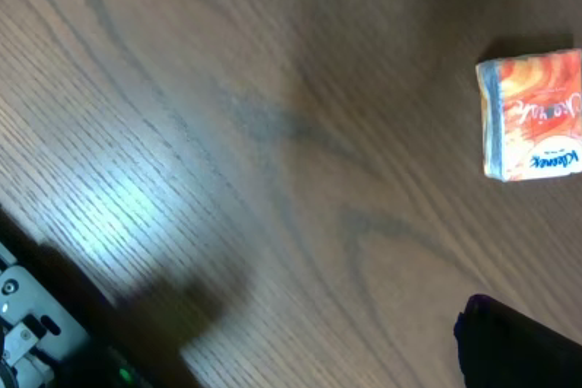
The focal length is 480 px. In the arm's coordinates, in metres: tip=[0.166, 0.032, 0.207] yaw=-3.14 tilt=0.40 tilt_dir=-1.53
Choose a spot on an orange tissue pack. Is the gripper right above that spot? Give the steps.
Orange tissue pack: at (531, 85)
Going straight down, the gripper lands at: (227, 191)
Gap right in the image ≈ 0.175 m
Gap up in the image ≈ 0.069 m
Image right, in the arm's axes = (cos(yaw), sin(yaw)) = (cos(-3.14), sin(-3.14)) = (-1.000, -0.002)
Image up, in the arm's axes = (-sin(yaw), cos(yaw)) = (0.002, -1.000)
Move = gap right · image right + gap up · image up = 0.175 · (-1.000, -0.002) + 0.069 · (0.002, -1.000) = (-0.175, -0.069) m
Goal = tip + move = (0.166, 0.032) + (-0.175, -0.069) = (-0.009, -0.037) m
Length of the move = √((-0.175)² + (-0.069)²) = 0.188 m
Lined up (within 0.02 m)? 0.188 ≥ 0.02, so no
